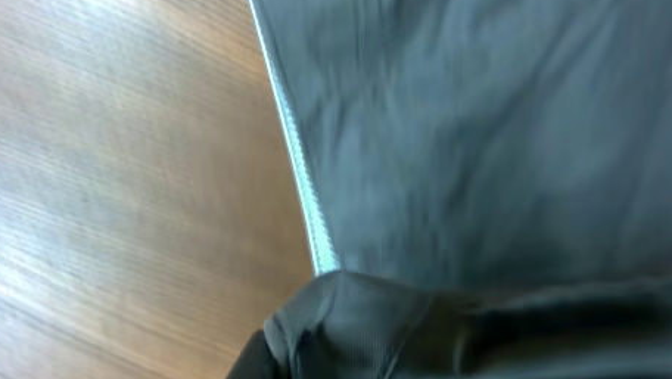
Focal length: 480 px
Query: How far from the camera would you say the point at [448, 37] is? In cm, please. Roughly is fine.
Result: 20 centimetres, roughly.
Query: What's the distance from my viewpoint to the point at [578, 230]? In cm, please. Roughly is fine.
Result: It's about 22 centimetres away.
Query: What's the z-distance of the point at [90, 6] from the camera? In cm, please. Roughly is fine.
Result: Approximately 19 centimetres.
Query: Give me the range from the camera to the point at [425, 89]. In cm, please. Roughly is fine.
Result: About 20 centimetres from the camera.
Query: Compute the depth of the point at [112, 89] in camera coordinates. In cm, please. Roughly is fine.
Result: I'd estimate 20 centimetres.
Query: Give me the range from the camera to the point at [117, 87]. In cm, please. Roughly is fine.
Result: 20 centimetres, roughly.
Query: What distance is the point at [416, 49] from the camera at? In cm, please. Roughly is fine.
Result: It's roughly 20 centimetres from the lens.
